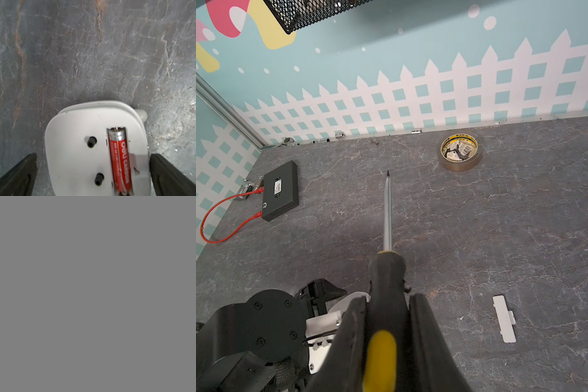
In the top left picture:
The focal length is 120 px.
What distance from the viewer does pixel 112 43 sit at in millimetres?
122

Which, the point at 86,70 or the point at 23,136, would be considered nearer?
the point at 86,70

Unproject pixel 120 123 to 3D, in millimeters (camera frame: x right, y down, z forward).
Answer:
(17, 19, 92)

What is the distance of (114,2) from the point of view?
118 millimetres

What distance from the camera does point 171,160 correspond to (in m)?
0.124

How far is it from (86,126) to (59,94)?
0.202ft

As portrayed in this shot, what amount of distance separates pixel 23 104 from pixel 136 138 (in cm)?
14.4

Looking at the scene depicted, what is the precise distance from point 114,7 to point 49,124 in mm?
125

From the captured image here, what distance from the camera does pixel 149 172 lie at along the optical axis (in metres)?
0.093

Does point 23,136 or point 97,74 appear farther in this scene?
point 23,136

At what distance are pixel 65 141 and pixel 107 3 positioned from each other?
13.4cm

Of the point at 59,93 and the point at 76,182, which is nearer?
the point at 76,182

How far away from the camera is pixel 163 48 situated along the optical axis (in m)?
0.114

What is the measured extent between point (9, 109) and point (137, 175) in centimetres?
17.0

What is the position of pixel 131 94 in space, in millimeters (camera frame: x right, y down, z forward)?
(35, -3, 124)

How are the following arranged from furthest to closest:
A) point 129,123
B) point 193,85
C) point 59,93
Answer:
point 59,93, point 193,85, point 129,123

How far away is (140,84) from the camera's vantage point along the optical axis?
12.1 centimetres

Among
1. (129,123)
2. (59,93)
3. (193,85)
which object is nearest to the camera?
(129,123)

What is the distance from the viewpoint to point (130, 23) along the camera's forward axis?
117 mm

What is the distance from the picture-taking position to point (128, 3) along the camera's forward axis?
0.379ft

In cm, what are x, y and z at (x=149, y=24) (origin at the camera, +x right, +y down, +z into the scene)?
(4.9, -6.6, 11.4)

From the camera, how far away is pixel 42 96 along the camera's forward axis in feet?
0.471

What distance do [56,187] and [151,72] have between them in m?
0.137
